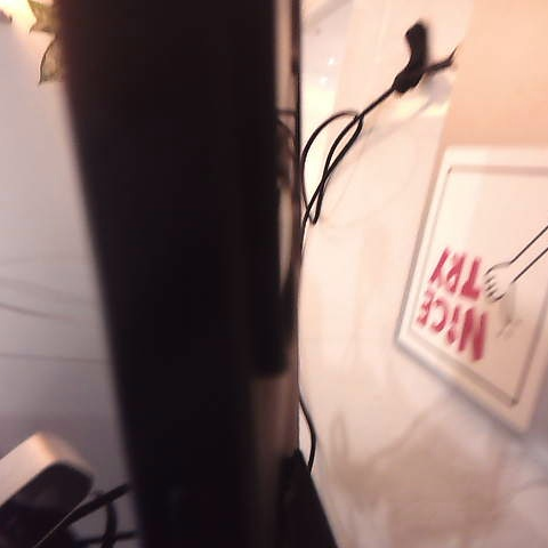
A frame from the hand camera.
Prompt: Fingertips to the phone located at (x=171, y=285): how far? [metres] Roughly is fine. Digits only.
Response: 0.05

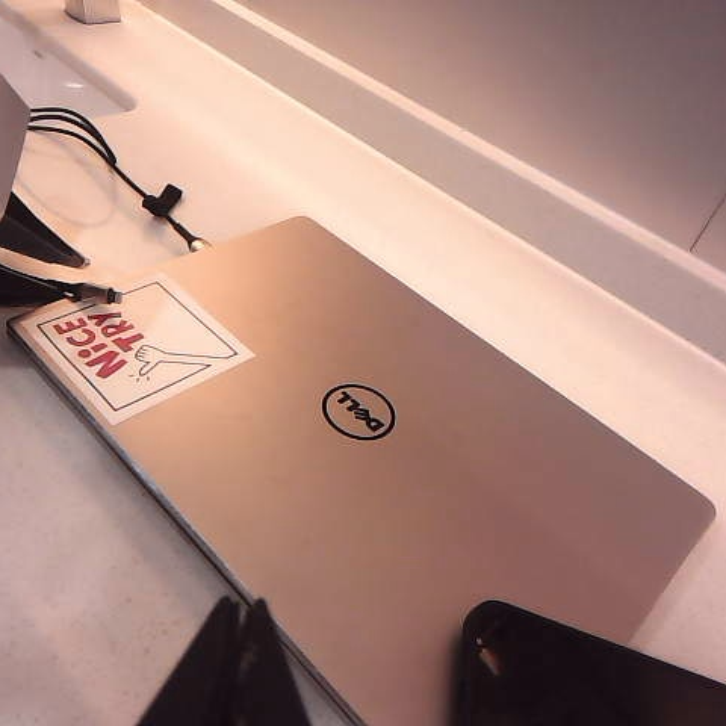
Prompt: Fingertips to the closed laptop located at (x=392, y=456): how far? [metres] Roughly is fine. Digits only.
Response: 0.26

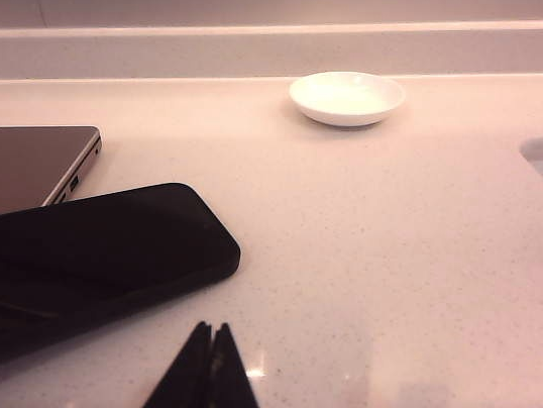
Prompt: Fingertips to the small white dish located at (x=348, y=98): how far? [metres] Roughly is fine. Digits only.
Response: 0.37

